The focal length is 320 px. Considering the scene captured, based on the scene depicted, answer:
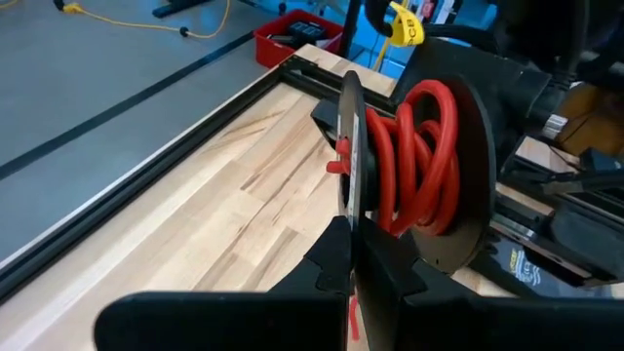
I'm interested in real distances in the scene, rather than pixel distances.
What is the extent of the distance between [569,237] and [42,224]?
5.154 feet

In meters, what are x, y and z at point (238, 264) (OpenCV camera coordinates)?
(-0.091, 0.102, 0.374)

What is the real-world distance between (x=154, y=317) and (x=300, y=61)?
677 millimetres

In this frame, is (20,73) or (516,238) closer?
(516,238)

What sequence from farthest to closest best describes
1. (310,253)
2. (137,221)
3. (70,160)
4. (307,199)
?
(70,160)
(307,199)
(137,221)
(310,253)

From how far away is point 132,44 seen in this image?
2.092 m

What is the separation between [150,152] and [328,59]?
3.806ft

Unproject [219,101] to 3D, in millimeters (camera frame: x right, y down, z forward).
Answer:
(-563, -450, 1844)

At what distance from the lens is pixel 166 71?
1.963m

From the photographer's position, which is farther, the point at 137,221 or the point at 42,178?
the point at 42,178

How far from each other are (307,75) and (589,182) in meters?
0.514

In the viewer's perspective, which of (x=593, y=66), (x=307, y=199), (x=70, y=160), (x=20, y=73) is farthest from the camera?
(x=20, y=73)

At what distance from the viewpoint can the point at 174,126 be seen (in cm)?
165.9

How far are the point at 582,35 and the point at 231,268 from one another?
14.24 inches

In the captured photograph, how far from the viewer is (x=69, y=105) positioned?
1.629m

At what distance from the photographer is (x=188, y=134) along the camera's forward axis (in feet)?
1.548

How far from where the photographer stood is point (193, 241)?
384 mm

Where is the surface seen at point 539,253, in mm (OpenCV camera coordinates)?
(126, 42, 175)

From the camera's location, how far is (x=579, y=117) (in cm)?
108.5

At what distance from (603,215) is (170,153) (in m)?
0.688

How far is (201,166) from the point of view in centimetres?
46.1

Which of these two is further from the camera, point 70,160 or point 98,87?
point 98,87

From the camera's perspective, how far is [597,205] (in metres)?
0.521
